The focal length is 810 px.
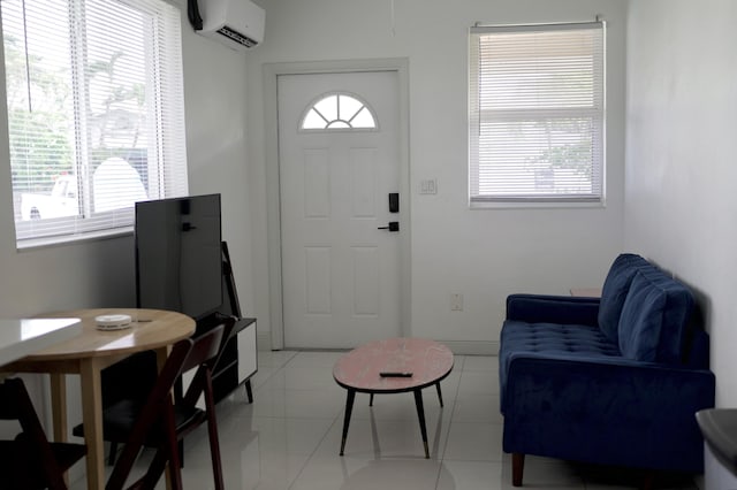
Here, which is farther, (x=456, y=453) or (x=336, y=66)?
(x=336, y=66)

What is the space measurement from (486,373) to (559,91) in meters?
1.97

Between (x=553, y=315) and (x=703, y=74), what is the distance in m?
1.75

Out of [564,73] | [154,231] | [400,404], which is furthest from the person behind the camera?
[564,73]

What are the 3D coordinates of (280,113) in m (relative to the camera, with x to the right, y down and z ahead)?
(-0.64, -0.95, 5.83)

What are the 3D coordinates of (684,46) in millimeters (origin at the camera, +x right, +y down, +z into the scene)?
(1407, -884, 3586)

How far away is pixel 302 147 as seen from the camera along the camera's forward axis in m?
5.83

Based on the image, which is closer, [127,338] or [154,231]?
[127,338]

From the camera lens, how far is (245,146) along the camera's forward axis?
579 centimetres

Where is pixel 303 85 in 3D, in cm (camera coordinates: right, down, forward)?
(-47, -115, 579)

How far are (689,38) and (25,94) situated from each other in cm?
283

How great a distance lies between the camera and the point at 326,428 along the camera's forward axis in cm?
422

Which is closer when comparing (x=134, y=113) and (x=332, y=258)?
(x=134, y=113)

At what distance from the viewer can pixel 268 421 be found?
14.3 feet

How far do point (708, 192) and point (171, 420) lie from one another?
7.21 ft

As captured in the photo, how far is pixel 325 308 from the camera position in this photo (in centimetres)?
595

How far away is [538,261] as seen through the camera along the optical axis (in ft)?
18.3

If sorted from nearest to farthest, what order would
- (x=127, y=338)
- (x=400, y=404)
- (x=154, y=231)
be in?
(x=127, y=338), (x=154, y=231), (x=400, y=404)

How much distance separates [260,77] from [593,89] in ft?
7.62

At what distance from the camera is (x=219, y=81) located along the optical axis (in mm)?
5281

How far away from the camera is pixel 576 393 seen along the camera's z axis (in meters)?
3.26

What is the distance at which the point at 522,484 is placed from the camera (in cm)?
344

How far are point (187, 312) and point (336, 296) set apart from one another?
6.38ft
